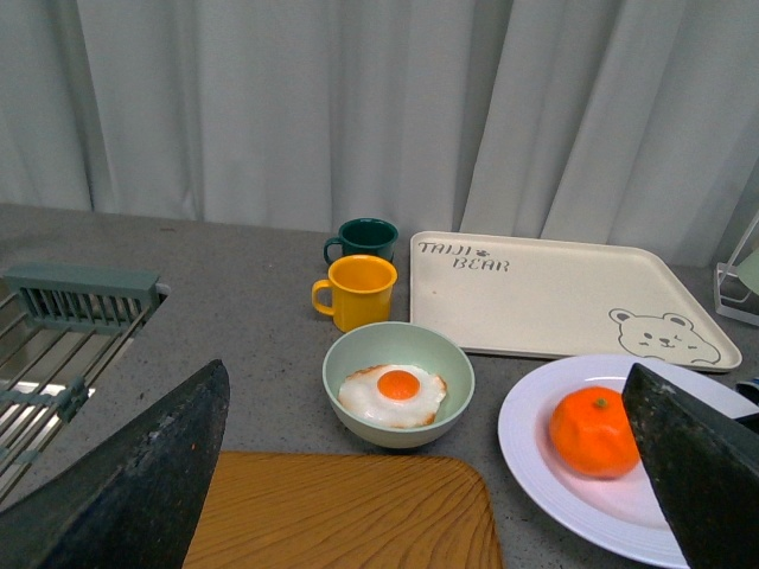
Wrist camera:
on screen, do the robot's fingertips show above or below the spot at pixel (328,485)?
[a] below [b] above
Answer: [b]
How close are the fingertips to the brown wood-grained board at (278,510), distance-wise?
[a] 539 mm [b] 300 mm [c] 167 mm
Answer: [b]
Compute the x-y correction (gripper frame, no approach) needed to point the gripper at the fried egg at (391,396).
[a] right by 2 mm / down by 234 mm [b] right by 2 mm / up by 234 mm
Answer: [a]
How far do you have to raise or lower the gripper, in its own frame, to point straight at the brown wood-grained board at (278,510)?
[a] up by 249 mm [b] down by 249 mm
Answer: [b]
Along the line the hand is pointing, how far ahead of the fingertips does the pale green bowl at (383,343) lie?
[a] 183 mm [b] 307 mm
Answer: [b]
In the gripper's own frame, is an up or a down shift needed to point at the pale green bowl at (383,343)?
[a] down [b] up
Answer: [a]
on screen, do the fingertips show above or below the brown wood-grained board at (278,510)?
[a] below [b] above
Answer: [b]
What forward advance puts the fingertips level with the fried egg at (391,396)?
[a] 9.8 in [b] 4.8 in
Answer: [a]
